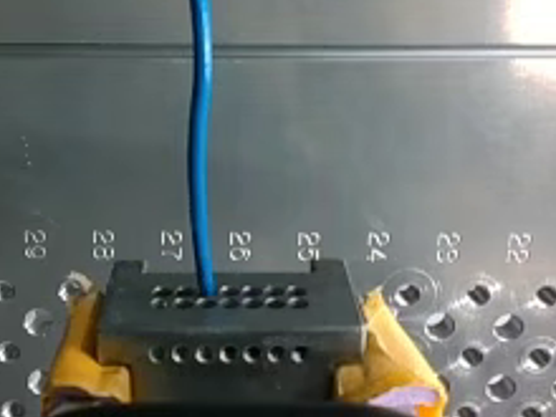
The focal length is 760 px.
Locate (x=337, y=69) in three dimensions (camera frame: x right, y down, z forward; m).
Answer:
(0.016, -0.038, 0.208)

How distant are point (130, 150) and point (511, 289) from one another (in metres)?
0.118

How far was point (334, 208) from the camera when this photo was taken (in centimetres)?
21.9

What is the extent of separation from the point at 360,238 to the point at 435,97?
0.147ft

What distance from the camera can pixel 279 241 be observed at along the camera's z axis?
22.1 centimetres

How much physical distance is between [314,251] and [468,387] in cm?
6.5

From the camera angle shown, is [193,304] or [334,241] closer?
[193,304]

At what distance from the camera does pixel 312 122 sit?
212 mm

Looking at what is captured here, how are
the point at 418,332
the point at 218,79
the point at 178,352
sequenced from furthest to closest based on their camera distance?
the point at 418,332 > the point at 218,79 > the point at 178,352

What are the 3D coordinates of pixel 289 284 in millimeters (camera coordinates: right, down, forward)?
(2, 13, 132)

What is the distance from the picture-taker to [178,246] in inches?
8.64

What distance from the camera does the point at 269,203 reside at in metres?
0.218

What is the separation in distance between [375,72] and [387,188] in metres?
0.033

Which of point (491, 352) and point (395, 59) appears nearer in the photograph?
point (395, 59)

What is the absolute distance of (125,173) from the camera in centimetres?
21.2

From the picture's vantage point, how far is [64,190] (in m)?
0.212

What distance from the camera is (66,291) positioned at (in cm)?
22.3
